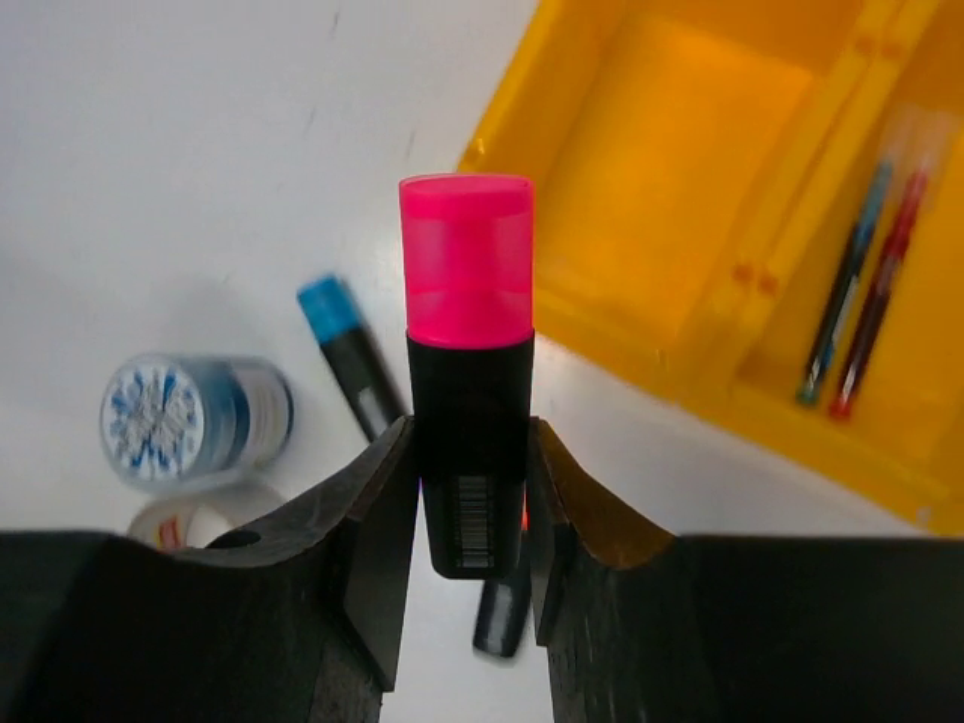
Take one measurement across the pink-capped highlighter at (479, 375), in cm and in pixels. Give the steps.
Real size: about 2.6 cm
Edges: (412, 377), (531, 375)
Size in pixels = sqrt((531 - 412)^2 + (377 - 375)^2) = 119 px
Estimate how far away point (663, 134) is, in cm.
29.0
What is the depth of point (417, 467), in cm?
13.0
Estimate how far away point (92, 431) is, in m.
0.370
